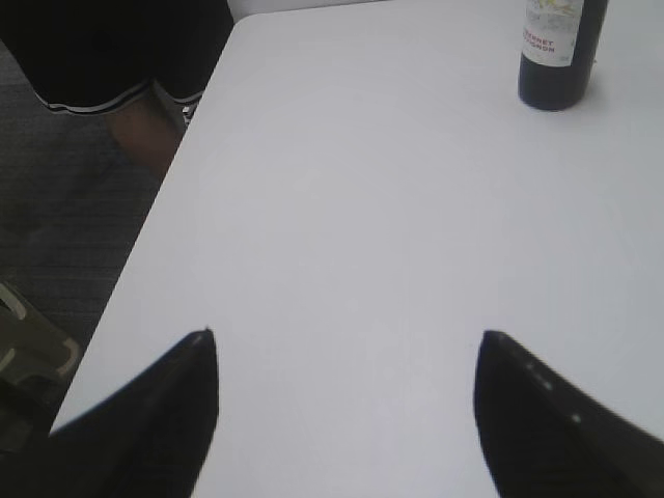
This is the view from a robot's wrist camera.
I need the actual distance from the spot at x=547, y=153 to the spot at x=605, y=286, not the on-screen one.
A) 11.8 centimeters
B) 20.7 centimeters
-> A
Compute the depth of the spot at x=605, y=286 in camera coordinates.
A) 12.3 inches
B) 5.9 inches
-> A
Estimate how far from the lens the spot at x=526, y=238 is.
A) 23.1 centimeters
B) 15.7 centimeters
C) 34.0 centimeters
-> C
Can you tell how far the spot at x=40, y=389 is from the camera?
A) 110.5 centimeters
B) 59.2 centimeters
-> A
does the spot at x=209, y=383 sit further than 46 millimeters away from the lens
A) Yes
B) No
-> A
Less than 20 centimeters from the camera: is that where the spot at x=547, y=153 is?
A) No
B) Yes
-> A
